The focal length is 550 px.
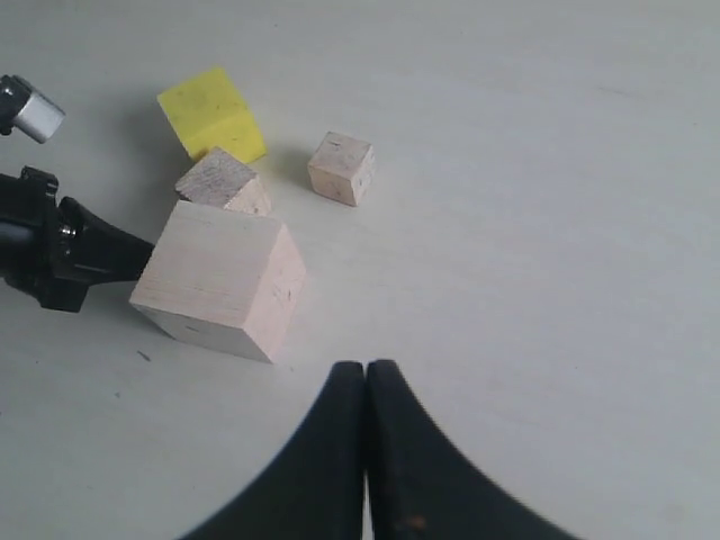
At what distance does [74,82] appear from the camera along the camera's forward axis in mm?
581

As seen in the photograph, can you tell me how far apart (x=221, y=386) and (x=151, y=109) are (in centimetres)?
29.6

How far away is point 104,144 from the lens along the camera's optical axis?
0.53 meters

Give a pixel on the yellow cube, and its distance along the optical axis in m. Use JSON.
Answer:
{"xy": [213, 113], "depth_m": 0.453}

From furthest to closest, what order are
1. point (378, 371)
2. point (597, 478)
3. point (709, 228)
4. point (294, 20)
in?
1. point (294, 20)
2. point (709, 228)
3. point (597, 478)
4. point (378, 371)

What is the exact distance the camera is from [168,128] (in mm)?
534

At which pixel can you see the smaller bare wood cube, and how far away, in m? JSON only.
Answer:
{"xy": [224, 186], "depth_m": 0.419}

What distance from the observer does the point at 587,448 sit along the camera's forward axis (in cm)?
35.7

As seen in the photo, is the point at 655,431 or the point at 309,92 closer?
the point at 655,431

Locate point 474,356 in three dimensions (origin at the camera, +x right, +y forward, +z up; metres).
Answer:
(0.082, 0.394, -0.076)

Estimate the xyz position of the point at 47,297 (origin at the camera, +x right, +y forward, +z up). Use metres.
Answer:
(-0.198, 0.357, -0.031)

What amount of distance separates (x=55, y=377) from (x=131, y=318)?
6.7cm

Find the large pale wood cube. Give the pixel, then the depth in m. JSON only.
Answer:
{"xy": [222, 278], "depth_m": 0.355}

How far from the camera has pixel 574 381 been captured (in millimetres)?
378

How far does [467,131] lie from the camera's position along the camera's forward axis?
1.610 ft

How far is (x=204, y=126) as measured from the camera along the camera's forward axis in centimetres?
44.8

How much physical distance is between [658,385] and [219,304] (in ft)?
0.96

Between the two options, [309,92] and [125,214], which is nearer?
[125,214]

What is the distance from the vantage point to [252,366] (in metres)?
0.41

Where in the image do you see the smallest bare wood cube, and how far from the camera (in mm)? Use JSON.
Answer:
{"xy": [341, 168], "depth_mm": 436}

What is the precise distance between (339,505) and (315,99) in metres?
0.50
